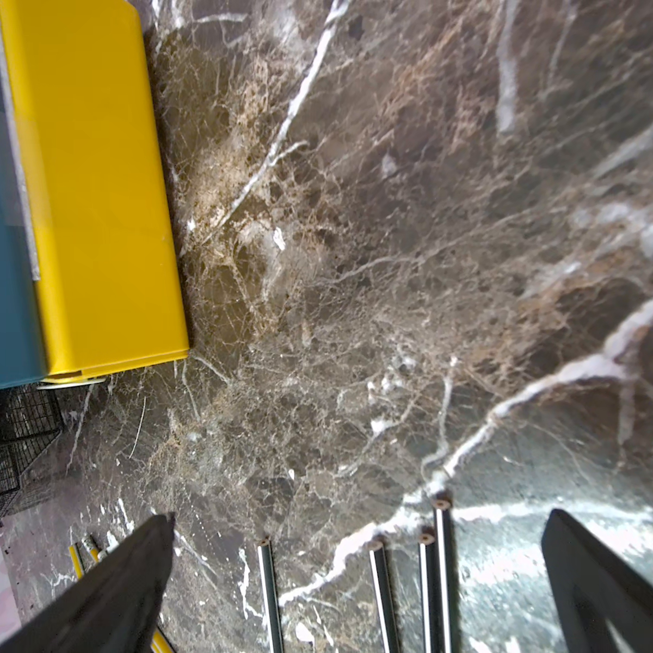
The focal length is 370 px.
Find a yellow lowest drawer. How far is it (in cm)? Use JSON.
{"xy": [73, 44], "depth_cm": 19.5}
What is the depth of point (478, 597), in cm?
15.0
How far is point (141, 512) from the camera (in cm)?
31.2
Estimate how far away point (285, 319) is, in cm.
19.4
